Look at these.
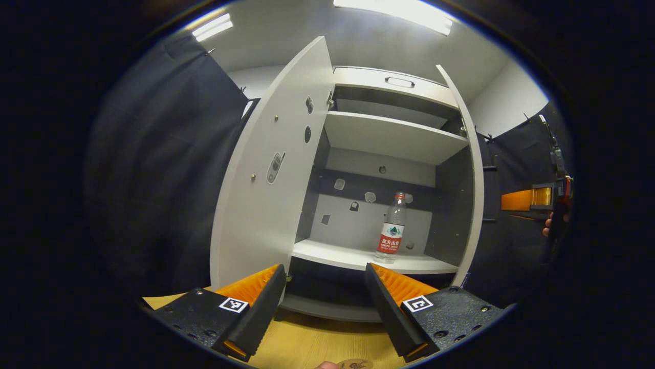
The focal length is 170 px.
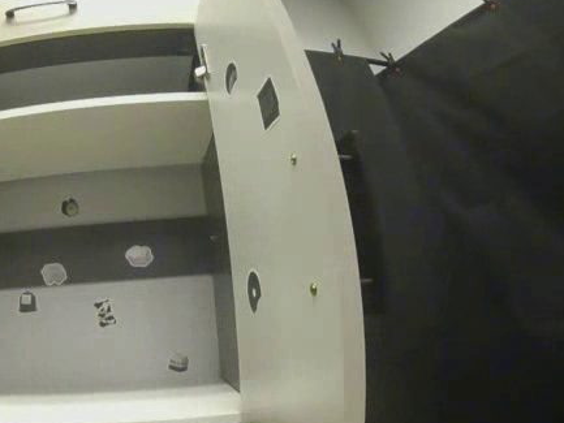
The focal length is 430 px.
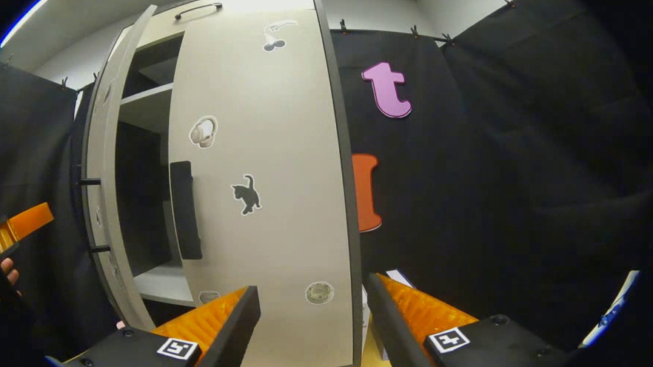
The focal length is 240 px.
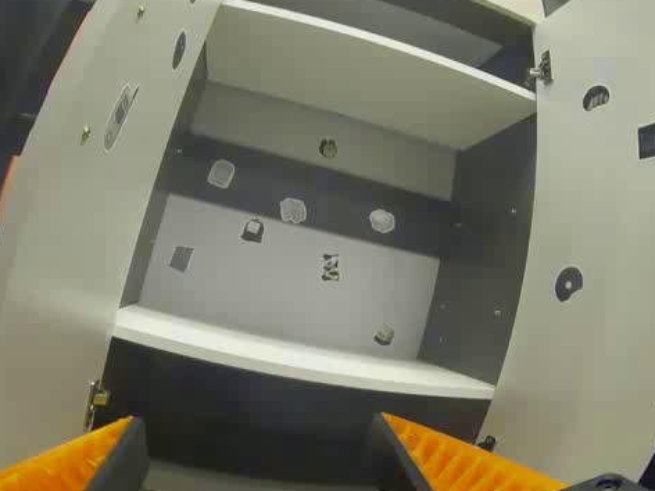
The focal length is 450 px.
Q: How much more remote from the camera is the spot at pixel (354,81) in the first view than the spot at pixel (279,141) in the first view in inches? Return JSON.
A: {"estimate_in": 8.5}
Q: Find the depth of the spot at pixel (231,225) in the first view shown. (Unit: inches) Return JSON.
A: {"estimate_in": 6.0}
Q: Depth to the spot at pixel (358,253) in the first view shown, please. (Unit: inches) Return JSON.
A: {"estimate_in": 18.9}
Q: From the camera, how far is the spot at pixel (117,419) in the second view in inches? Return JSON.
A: {"estimate_in": 15.5}
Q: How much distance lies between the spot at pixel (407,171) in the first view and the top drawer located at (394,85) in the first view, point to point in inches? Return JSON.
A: {"estimate_in": 15.5}
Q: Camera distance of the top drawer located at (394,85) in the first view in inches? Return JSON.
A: {"estimate_in": 16.5}
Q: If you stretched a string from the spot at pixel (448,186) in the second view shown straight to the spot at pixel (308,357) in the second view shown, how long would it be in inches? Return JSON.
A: {"estimate_in": 38.7}
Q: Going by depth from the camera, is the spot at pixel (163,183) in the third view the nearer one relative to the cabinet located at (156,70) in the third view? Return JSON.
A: {"estimate": false}
